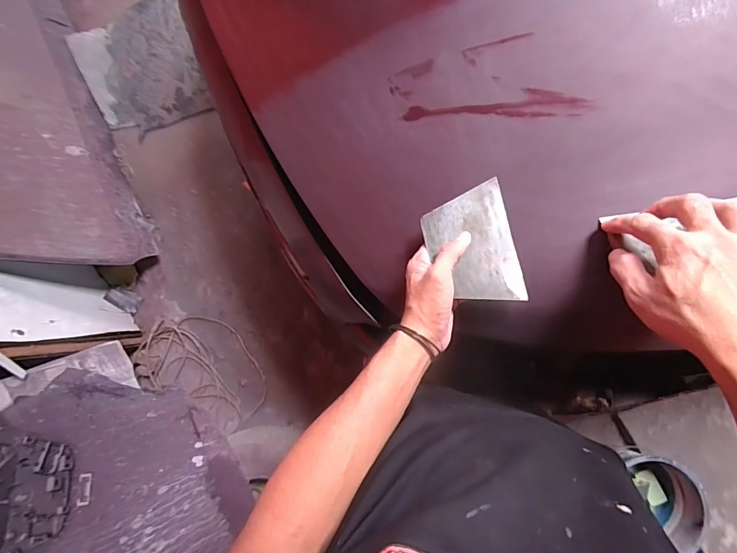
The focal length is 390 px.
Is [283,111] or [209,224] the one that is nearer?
[283,111]

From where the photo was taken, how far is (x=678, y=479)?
1050 mm

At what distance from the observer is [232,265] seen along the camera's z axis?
138.8cm

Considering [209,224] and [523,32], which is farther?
[209,224]

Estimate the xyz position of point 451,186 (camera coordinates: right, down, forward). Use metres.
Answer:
(0.103, -0.112, 0.491)

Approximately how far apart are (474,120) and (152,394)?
1053 mm

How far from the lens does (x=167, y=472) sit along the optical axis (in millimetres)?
1026

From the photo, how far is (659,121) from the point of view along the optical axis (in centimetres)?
42.3

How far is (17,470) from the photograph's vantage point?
0.76 meters

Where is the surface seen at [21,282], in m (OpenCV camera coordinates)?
(-0.867, 0.015, 0.981)

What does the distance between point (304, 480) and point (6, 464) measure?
0.78m

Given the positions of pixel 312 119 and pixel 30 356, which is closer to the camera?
pixel 312 119

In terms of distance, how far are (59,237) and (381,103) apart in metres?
1.09

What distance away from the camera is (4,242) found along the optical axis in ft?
3.19

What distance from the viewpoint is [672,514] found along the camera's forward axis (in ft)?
3.43

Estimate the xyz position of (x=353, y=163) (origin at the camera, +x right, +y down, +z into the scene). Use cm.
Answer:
(-2.1, -15.3, 53.2)

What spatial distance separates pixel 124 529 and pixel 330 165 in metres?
0.94

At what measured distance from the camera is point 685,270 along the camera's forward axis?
324 mm

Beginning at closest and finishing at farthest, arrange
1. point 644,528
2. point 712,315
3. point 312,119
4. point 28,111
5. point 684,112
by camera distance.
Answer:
point 644,528, point 712,315, point 684,112, point 312,119, point 28,111

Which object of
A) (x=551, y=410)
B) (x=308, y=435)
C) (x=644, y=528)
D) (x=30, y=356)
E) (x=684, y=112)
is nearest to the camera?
(x=644, y=528)

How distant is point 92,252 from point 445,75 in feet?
3.96

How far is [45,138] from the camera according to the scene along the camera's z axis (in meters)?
1.15

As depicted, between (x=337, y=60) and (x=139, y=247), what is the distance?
101.8 centimetres
